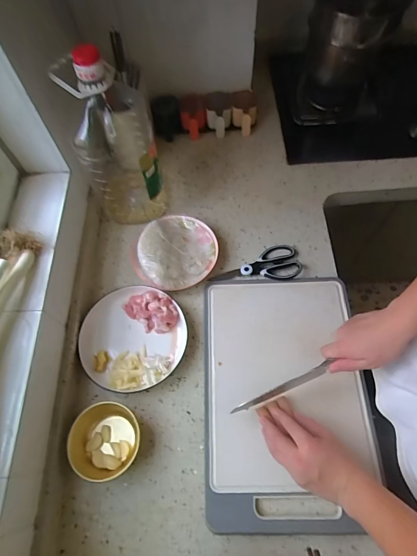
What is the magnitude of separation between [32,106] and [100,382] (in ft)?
1.573

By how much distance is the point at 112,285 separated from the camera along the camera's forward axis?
716mm

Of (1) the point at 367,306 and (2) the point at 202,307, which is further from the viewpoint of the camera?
(1) the point at 367,306

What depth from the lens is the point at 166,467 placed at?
564mm

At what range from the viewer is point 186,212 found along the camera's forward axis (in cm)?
79.7

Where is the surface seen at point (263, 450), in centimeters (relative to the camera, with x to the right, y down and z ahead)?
(9.3, 28.9, 56.2)

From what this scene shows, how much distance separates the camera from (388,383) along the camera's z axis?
1.724 feet

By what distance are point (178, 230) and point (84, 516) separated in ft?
1.769

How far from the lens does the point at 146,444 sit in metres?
0.581

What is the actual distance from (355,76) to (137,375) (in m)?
0.882

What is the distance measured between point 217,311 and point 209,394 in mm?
160

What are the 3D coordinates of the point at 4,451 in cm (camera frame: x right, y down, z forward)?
(-28.1, 23.9, 46.1)

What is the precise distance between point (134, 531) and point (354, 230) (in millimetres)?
948

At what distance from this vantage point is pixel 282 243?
29.17 inches

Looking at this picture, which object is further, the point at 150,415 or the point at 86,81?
the point at 150,415

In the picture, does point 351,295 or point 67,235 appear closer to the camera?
point 67,235

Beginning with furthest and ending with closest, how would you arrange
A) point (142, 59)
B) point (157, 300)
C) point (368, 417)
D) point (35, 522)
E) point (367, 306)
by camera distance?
point (367, 306) > point (142, 59) > point (157, 300) > point (368, 417) > point (35, 522)

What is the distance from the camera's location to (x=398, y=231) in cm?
104.9

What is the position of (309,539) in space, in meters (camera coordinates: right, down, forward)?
(0.155, 0.400, 0.511)

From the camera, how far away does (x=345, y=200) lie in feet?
2.671

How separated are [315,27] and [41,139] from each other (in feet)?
2.123

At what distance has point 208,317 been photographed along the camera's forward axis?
0.674 m

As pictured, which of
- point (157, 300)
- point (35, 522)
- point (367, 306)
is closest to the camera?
point (35, 522)
